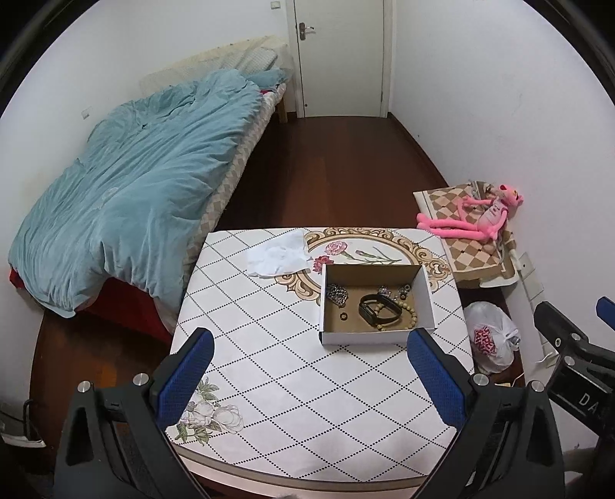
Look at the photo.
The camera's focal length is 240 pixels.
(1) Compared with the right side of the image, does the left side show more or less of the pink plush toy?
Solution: less
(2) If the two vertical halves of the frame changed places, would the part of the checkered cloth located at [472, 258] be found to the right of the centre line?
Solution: no
